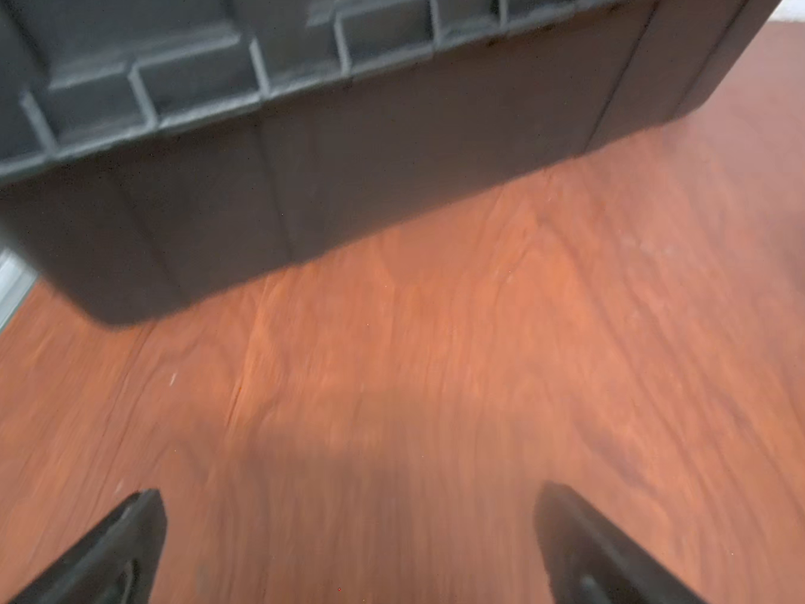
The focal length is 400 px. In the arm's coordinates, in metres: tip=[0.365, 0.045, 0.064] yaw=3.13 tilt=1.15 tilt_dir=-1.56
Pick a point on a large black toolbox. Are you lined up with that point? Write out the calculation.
Large black toolbox: at (9, 40)
Where the gripper would land if it went straight down: (363, 537)
Offset right in the picture: about -0.074 m
Offset up in the picture: about 0.075 m
Picture right, in the arm's axes = (cos(yaw), sin(yaw)) = (cos(3.13), sin(3.13)) = (-1.000, 0.012)
Picture up, in the arm's axes = (-sin(yaw), cos(yaw)) = (-0.012, -1.000)
Move = offset right * picture right + offset up * picture up = -0.074 * (-1.000, 0.012) + 0.075 * (-0.012, -1.000) = (0.073, -0.076) m
New position = tip + move = (0.365, 0.045) + (0.073, -0.076) = (0.438, -0.031) m
Length of the move = sqrt(0.073^2 + (-0.076)^2) = 0.105 m
Lined up (within 0.02 m)? 0.105 >= 0.02, so no
